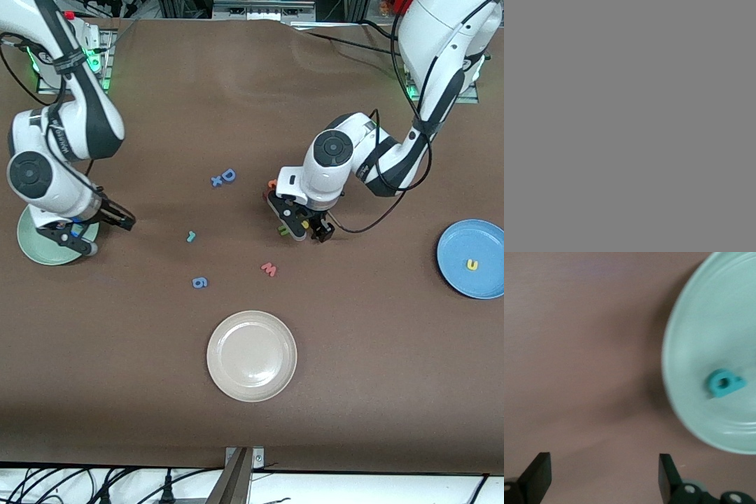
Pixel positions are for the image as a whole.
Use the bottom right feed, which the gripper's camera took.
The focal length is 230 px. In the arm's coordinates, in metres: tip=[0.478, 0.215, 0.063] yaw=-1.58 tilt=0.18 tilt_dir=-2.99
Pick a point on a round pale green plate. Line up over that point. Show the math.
Round pale green plate: at (715, 312)
Going straight down, the gripper lands at: (607, 417)
Error right in the picture ~ 0.095 m
Error up in the picture ~ 0.101 m
Picture right, in the arm's axes = (cos(yaw), sin(yaw)) = (cos(-1.58), sin(-1.58)) = (-0.009, -1.000)
Picture up, in the arm's axes = (-sin(yaw), cos(yaw)) = (1.000, -0.009)
Move = error right * picture right + error up * picture up = 0.095 * (-0.009, -1.000) + 0.101 * (1.000, -0.009) = (0.100, -0.096) m
New position = tip + move = (0.478, 0.215) + (0.100, -0.096) = (0.578, 0.119) m
Length of the move = sqrt(0.100**2 + (-0.096)**2) = 0.139 m
Lined up before the move (within 0.02 m)? 0.139 >= 0.02, so no
